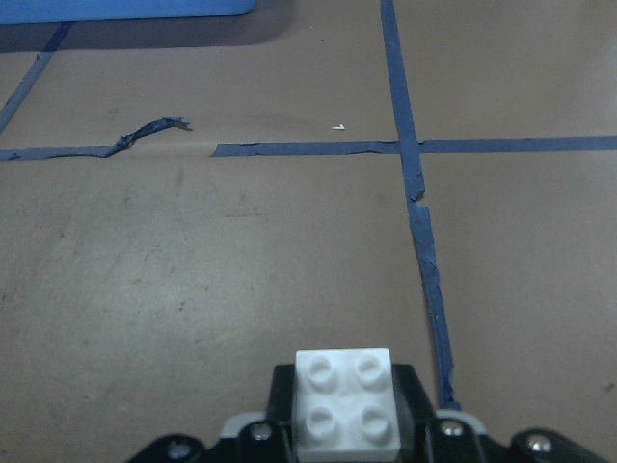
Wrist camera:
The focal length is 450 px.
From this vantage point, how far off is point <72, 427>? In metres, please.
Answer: Around 0.162 m.
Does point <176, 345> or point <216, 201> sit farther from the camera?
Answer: My answer is point <216, 201>.
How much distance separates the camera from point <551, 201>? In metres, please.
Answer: I'd estimate 0.213 m.
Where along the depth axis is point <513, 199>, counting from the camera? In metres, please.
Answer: The depth is 0.215 m.
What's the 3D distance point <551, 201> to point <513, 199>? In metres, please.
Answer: 0.018 m or so.
